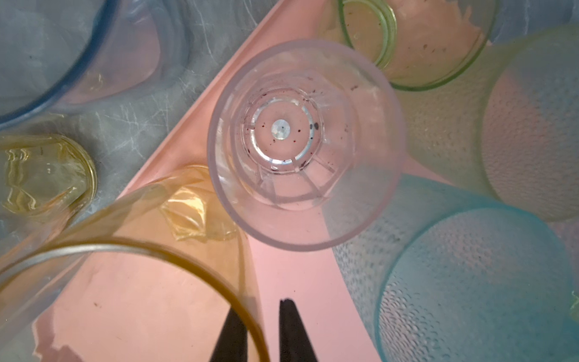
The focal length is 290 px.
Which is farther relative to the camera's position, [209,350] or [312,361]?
[209,350]

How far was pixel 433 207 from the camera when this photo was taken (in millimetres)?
113

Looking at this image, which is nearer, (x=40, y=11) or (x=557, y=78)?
(x=557, y=78)

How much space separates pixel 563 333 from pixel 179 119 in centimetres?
22.5

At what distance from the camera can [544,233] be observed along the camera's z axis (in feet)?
0.380

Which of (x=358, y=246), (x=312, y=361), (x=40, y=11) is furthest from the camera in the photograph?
(x=40, y=11)

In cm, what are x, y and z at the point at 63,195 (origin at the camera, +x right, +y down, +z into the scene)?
(-15.6, 0.9, 18.7)

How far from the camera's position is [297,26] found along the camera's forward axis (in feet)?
0.621

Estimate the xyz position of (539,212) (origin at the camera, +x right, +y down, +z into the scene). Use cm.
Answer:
(10.7, 1.2, 13.4)

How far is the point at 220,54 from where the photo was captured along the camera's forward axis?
18.9 centimetres

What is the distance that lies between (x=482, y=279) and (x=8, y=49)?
285 mm

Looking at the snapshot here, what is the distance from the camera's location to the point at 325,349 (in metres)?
0.256

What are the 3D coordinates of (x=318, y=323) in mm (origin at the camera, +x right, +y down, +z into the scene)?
(22, 108, 249)

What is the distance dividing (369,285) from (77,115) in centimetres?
20.5

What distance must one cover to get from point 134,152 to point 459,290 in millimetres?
200

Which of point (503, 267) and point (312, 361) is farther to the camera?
point (503, 267)

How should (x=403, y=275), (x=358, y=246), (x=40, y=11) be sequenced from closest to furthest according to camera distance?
(x=403, y=275), (x=358, y=246), (x=40, y=11)

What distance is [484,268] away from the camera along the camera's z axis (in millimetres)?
117

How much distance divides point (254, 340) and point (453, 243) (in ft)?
0.258

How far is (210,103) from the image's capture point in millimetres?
193

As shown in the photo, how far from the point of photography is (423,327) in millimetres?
119

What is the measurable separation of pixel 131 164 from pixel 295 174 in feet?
0.388

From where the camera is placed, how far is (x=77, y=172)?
0.612ft
